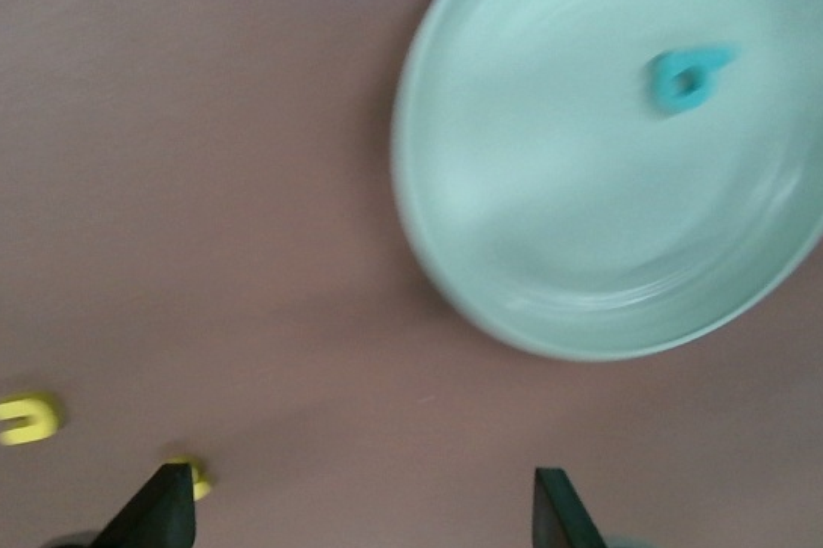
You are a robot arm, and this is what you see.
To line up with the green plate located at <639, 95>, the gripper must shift right.
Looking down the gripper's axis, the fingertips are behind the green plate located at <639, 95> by 100 millimetres.
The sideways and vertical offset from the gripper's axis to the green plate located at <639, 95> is 112 millimetres right and 123 millimetres up.
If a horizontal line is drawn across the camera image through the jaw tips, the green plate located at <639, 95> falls above it.
